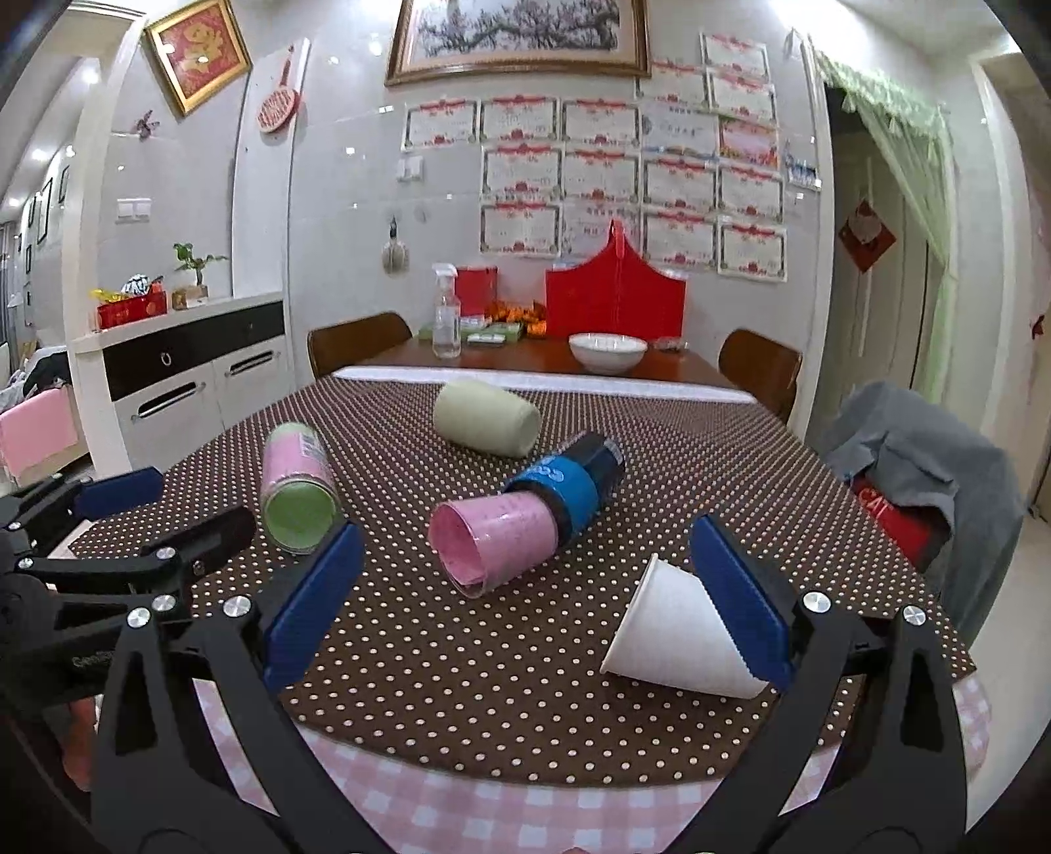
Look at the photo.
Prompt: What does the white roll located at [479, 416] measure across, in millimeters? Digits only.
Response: 72

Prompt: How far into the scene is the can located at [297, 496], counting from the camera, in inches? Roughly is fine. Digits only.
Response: 11

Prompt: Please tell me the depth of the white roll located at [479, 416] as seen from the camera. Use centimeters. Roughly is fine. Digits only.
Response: 43

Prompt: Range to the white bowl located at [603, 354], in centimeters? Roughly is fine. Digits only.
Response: 79

